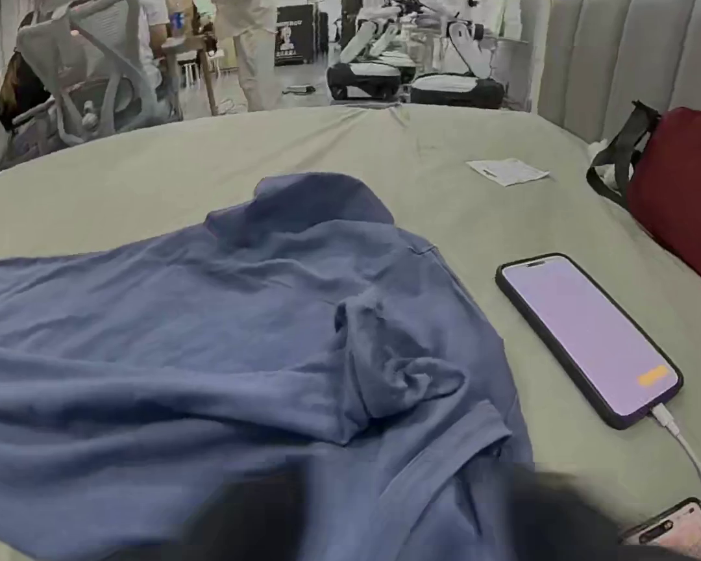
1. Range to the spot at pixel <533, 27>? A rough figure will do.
The spot at pixel <533, 27> sits about 2.22 m away.
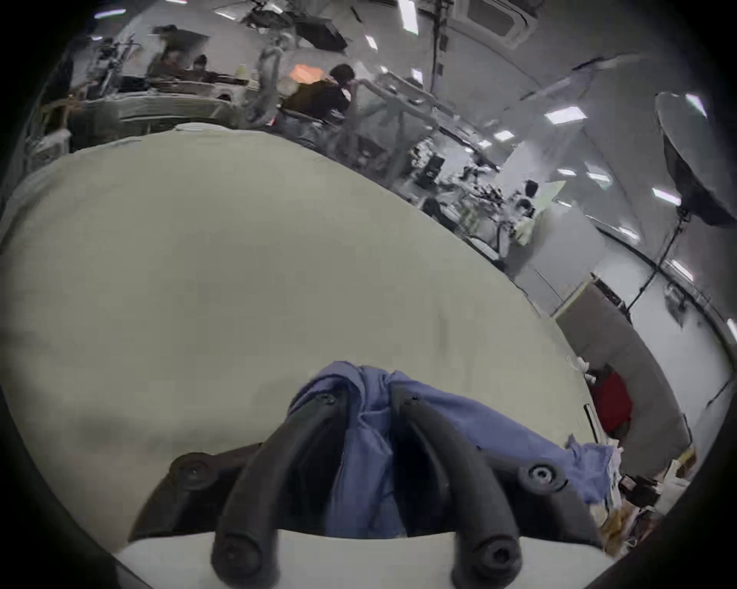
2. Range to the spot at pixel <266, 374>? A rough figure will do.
The spot at pixel <266, 374> sits about 0.13 m away.
